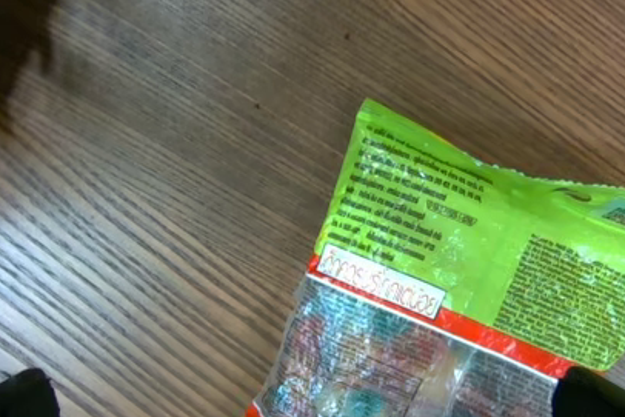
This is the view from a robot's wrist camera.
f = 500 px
Query: distance left right from fingers to the packet at (488, 271)? Reply in plain English.
Result: That's 7 centimeters to the right.
Query: At what distance from the camera does the packet at (488, 271) appear? Reply in plain English.
Result: 19 centimeters, roughly.
